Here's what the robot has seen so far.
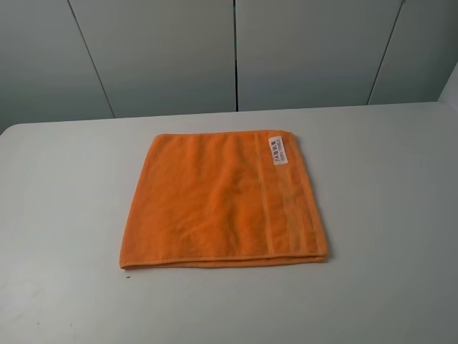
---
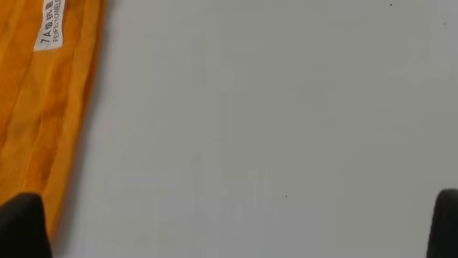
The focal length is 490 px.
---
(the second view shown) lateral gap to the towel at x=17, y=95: Left: 0.178 m
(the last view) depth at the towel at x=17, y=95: 0.451 m
